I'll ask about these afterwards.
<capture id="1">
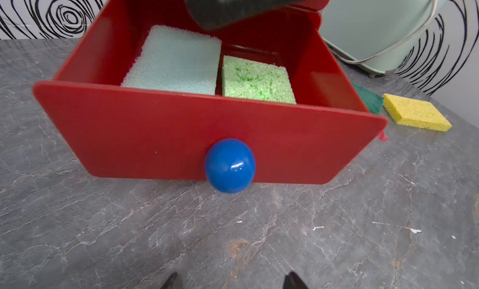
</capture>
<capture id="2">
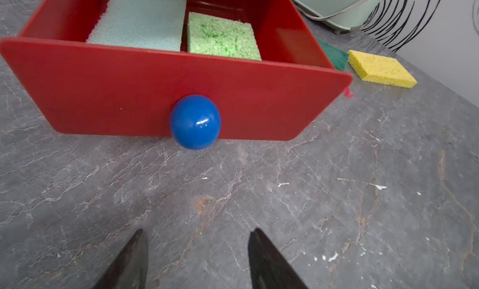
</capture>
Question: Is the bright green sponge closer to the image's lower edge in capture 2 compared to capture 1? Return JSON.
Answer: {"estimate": "no"}

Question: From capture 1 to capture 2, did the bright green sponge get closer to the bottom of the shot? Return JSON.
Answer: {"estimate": "no"}

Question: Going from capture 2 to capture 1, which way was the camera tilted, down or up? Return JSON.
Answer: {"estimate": "up"}

